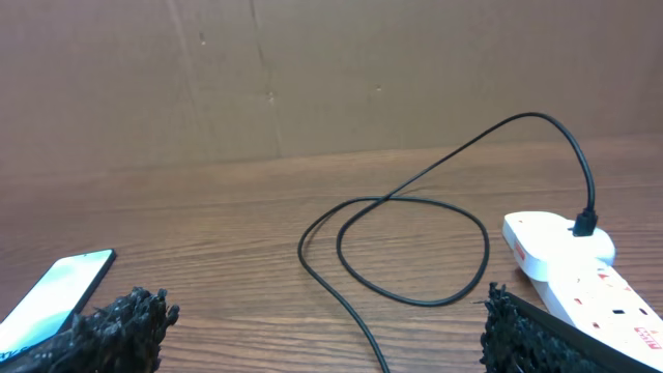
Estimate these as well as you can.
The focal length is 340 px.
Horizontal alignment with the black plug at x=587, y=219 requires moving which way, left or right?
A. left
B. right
B.
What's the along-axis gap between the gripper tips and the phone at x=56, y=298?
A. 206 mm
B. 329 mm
A.
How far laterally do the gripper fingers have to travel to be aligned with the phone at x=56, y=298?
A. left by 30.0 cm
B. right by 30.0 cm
A.
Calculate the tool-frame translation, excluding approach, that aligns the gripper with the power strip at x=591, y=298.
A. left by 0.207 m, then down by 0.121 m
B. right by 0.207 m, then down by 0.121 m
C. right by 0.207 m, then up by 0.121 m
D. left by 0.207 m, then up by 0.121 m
B.
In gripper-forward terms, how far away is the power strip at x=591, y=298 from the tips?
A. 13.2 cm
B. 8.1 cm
A.
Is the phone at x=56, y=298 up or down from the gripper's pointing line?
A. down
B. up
A.
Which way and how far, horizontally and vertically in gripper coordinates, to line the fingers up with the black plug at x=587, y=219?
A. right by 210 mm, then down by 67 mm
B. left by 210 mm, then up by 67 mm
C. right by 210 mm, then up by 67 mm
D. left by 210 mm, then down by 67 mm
A.
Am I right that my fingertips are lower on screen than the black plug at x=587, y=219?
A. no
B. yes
B.
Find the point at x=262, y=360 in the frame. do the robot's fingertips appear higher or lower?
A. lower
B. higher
B.
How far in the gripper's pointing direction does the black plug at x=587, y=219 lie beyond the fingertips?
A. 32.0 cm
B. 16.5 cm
B.
